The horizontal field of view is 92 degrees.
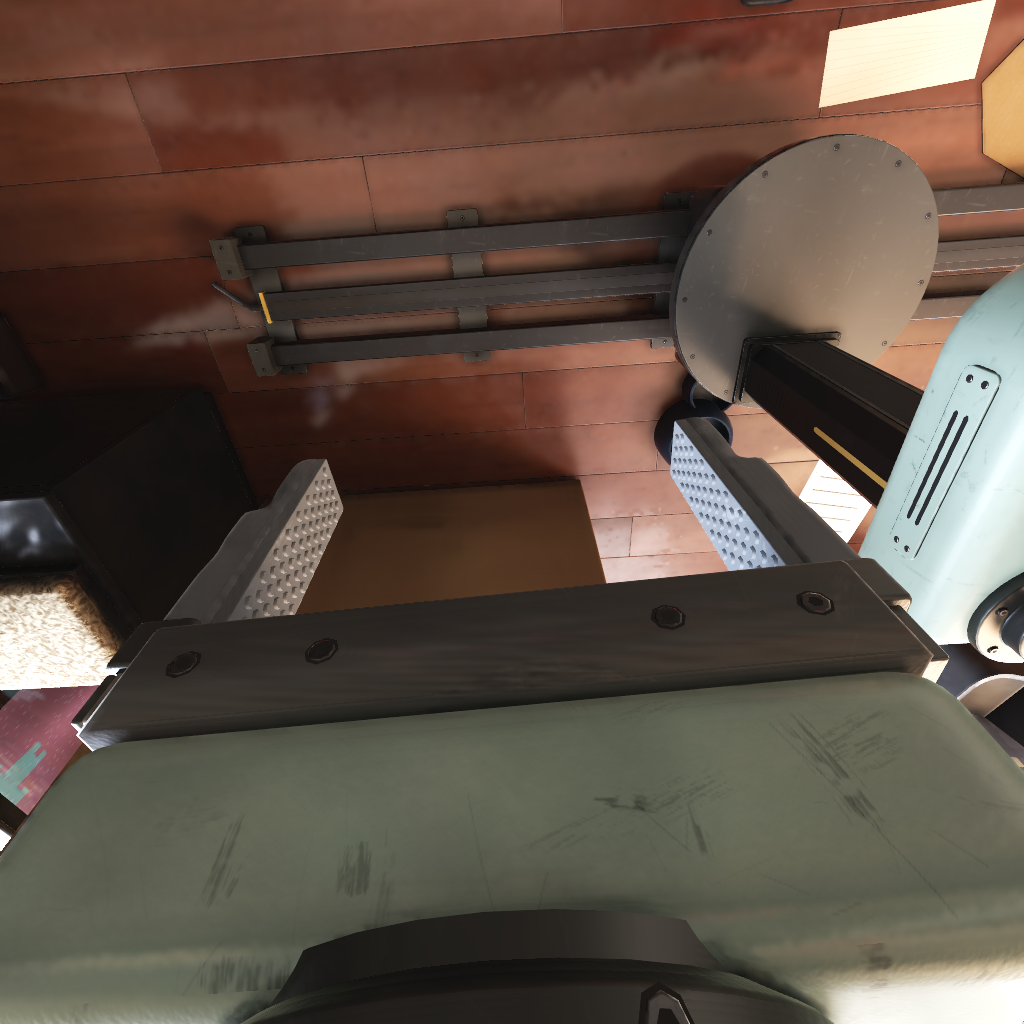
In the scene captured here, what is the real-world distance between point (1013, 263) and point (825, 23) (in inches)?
23.85

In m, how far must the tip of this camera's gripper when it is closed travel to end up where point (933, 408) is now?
0.310

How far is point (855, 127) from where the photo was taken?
2.931 feet

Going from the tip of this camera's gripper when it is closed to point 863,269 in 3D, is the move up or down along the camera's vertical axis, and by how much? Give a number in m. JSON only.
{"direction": "up", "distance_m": 0.379}

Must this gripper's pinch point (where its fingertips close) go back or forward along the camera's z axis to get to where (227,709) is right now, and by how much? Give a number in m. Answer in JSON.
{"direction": "back", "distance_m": 0.098}

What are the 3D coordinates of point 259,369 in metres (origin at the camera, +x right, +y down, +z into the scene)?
(-0.542, -0.306, 1.063)

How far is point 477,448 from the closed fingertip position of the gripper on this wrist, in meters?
1.092

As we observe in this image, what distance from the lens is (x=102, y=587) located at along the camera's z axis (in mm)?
829

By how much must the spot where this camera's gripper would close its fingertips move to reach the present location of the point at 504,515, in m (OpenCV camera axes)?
(-0.014, 0.023, 1.011)

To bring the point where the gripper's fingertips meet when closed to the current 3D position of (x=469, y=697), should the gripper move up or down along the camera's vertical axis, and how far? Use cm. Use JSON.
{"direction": "down", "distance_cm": 3.9}

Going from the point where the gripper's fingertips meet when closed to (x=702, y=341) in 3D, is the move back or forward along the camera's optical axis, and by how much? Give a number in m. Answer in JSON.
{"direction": "forward", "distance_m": 0.702}

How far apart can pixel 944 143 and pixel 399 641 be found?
1355 mm

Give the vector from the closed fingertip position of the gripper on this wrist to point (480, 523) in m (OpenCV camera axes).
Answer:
(-0.070, 0.042, 0.989)

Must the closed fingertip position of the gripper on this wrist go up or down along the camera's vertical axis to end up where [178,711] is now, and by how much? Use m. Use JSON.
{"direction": "down", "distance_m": 0.042}

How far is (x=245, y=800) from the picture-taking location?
0.178 ft

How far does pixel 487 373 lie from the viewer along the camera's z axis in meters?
1.136

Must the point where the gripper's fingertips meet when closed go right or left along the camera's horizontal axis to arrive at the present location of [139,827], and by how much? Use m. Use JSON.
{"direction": "left", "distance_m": 0.037}

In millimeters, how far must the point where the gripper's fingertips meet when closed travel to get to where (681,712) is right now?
115

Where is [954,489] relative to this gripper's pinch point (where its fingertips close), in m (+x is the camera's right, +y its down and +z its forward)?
(0.271, 0.002, 0.136)

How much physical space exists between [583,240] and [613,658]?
1047 mm
